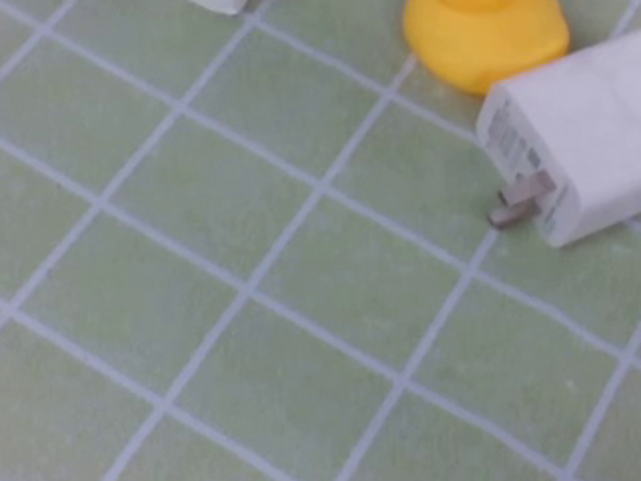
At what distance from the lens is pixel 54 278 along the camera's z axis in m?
0.333

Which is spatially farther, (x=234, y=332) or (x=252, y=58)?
(x=252, y=58)

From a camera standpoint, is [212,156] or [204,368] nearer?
[204,368]

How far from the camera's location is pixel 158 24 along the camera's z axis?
380 millimetres

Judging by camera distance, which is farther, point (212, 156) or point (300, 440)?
point (212, 156)

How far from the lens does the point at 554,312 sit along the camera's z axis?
34.8cm

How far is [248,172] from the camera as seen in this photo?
1.176 ft

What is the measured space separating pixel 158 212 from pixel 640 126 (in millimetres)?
140

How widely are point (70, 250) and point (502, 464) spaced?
132mm

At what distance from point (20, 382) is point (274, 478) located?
0.071 m

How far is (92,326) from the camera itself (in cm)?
32.7

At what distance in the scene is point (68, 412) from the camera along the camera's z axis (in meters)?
0.314

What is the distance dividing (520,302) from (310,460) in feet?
0.258

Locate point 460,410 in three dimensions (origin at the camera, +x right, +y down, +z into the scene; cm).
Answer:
(3.8, 4.6, 32.9)

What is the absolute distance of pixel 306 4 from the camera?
15.45 inches

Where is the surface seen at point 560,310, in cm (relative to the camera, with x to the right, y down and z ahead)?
(6.9, 2.0, 34.9)

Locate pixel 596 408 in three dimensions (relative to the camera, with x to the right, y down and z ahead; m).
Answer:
(0.076, 0.046, 0.335)

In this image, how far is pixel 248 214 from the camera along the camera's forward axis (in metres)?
0.351

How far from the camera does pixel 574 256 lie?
35.8 cm

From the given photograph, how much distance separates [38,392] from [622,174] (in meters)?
0.170

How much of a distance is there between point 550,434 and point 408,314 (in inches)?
1.98
